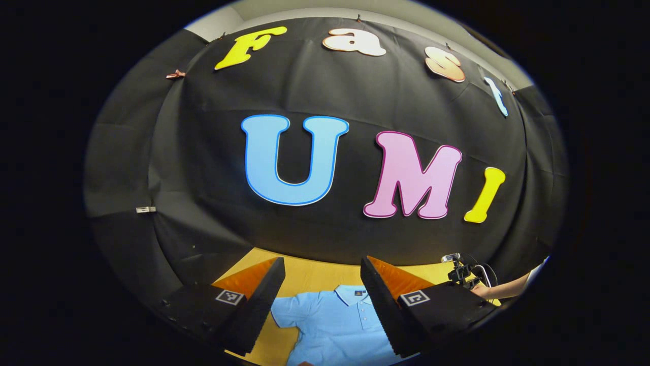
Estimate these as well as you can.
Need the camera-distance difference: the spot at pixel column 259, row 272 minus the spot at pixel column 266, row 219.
about -45.9 centimeters
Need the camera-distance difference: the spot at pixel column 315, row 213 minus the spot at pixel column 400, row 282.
about 44.6 centimeters
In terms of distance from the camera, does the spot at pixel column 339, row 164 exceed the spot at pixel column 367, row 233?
nope
